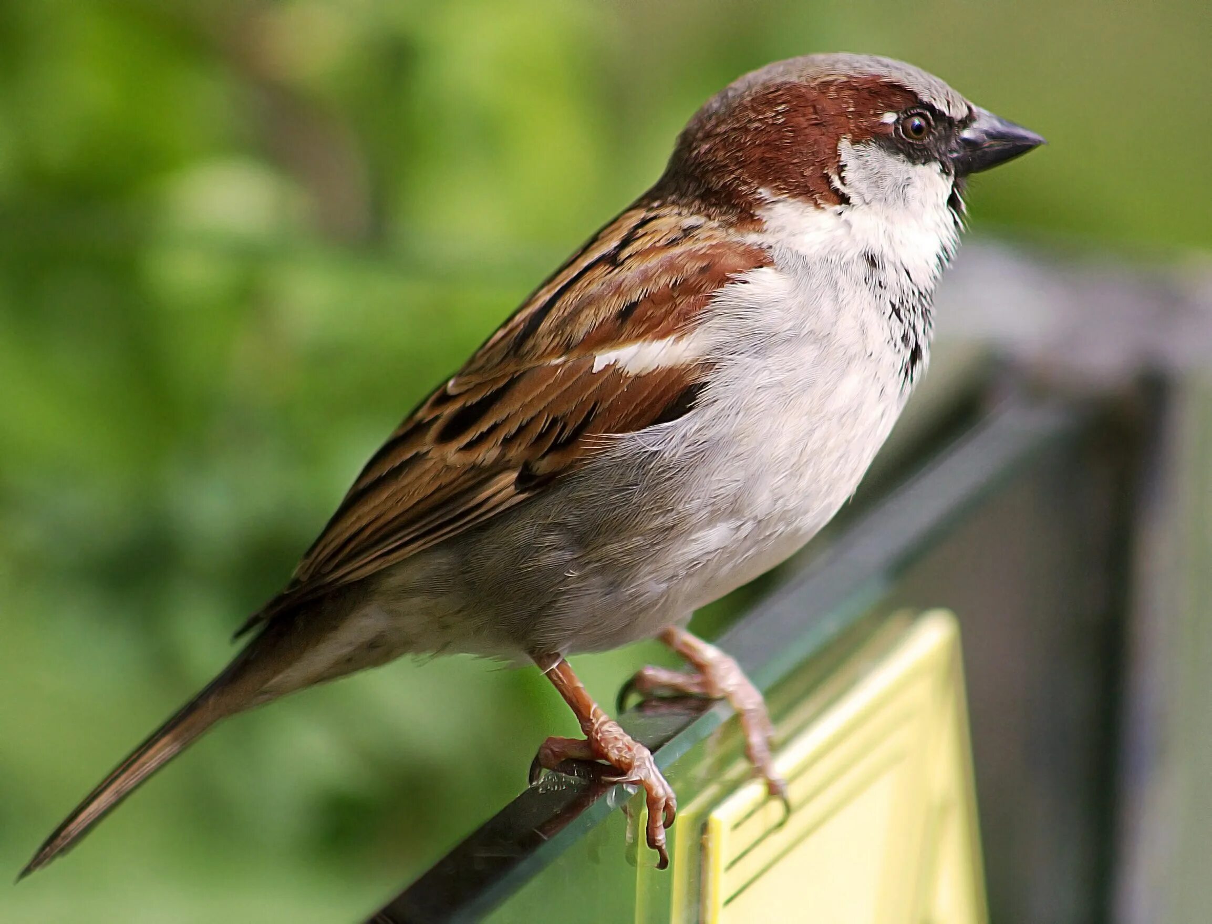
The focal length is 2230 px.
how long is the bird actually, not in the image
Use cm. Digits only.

14

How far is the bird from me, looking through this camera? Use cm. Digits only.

26

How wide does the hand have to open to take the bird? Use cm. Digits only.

7

